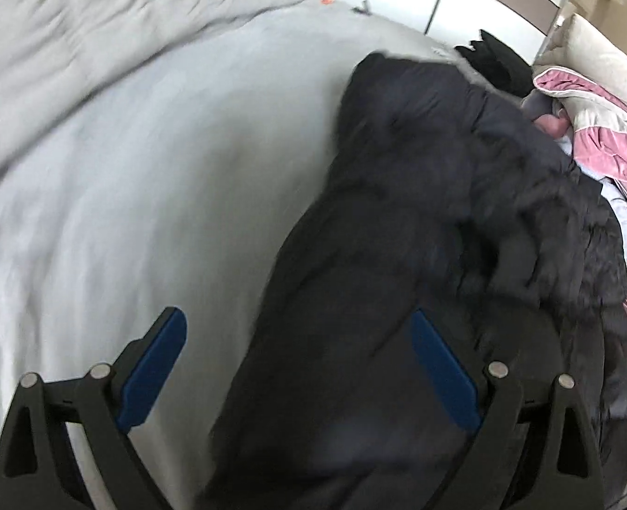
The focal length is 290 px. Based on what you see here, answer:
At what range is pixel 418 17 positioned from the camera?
4.535 ft

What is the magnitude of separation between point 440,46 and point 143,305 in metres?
1.398

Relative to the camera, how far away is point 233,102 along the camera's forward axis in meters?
0.342

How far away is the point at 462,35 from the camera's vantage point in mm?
1373

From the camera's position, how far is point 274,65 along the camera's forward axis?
425mm

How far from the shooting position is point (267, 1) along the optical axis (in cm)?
53.3

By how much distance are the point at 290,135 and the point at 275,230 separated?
148 mm

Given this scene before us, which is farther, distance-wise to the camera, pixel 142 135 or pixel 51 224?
pixel 142 135

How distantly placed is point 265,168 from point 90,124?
222 mm

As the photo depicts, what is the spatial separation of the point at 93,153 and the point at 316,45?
1.774 ft

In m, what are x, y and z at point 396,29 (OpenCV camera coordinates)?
(0.371, -0.936, 0.892)

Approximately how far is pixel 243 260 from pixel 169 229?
0.241ft

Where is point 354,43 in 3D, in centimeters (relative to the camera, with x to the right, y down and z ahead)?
(11.9, -56.4, 61.0)

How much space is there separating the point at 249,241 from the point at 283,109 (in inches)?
8.79

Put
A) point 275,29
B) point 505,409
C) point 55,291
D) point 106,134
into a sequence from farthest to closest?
point 275,29
point 106,134
point 55,291
point 505,409

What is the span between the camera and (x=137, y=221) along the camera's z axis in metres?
0.221

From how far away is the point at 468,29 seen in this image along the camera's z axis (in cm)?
131.1

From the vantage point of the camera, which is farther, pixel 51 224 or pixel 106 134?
pixel 106 134

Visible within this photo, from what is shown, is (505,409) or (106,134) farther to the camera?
(106,134)

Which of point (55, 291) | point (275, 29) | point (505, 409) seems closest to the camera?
point (505, 409)

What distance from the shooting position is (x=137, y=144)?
26.0 centimetres

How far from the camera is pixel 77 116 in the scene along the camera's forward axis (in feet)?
0.709

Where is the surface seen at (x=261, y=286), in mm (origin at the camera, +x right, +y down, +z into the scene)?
(-42, 26, 229)
